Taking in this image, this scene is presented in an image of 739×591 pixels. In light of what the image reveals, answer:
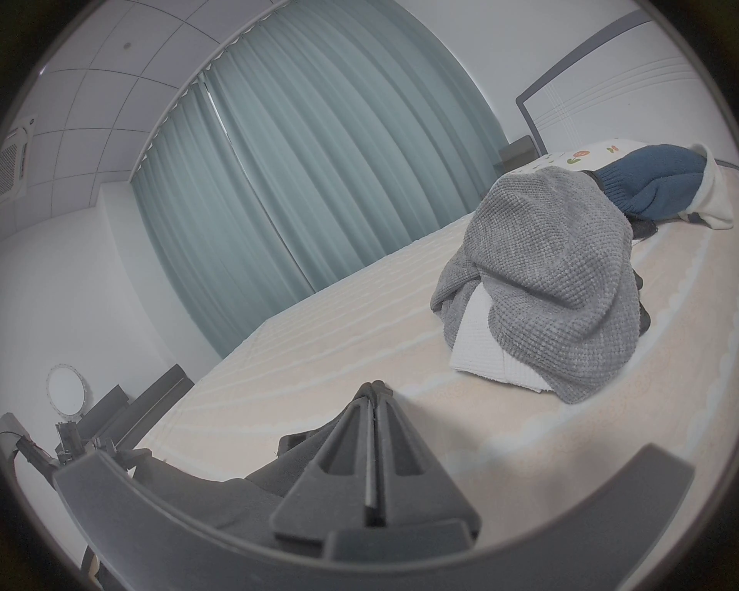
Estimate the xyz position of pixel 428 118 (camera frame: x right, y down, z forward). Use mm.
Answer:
(379, -1127, 977)

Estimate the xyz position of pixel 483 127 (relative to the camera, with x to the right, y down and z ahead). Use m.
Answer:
(0.772, -1.130, 0.972)

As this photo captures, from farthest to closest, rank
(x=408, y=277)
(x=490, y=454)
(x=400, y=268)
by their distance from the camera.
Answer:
(x=400, y=268)
(x=408, y=277)
(x=490, y=454)

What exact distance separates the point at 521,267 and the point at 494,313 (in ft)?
0.125

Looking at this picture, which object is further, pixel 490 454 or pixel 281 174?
pixel 281 174

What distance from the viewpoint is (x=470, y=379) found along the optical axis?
149 millimetres

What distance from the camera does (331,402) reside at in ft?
0.705

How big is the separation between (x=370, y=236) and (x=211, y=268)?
1481 mm

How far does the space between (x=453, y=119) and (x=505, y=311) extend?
4.995ft

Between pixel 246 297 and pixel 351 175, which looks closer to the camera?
pixel 351 175

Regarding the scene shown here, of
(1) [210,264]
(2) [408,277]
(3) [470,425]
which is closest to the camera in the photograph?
(3) [470,425]

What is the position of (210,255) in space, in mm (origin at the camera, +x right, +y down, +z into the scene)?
(-1407, -356, 1466)

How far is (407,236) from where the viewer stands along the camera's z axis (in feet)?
4.037

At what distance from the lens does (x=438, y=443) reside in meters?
0.115

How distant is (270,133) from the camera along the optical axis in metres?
1.069

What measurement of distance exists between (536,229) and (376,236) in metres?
1.188

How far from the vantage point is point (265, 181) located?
119.5cm

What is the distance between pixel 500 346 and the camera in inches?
4.77

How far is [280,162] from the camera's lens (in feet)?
3.738

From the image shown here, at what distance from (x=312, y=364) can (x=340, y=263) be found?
1064 millimetres

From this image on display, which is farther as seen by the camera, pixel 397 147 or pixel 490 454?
pixel 397 147

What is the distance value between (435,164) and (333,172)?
2.123 feet

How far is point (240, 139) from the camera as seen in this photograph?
3.571 feet
